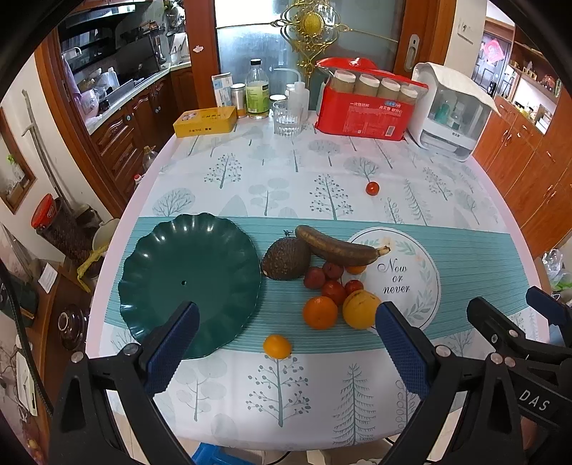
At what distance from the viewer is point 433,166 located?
52.2 cm

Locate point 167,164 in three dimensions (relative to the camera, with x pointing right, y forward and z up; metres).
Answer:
(-0.305, 0.488, 0.203)

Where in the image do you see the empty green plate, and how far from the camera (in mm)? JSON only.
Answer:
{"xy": [190, 283], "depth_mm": 314}

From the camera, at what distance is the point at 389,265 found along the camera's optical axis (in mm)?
346

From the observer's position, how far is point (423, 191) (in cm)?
45.6

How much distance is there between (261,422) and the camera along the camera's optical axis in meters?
0.21

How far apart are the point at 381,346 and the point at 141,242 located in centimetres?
42.4

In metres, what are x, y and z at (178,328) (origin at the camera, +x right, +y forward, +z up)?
(-0.048, 0.086, -0.039)

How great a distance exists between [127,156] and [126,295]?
4.575 ft

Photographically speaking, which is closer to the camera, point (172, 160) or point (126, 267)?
point (126, 267)

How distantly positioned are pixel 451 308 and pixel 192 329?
40.6cm

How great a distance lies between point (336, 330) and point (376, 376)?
0.09 metres

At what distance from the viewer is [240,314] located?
0.28m

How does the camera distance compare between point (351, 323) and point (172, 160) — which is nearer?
point (351, 323)

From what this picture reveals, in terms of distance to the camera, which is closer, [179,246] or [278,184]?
[179,246]

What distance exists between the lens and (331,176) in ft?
1.52

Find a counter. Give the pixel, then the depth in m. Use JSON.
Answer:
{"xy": [322, 393], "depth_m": 0.239}

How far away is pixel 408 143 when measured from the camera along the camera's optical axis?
0.58 metres

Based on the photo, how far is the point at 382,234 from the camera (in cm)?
38.1
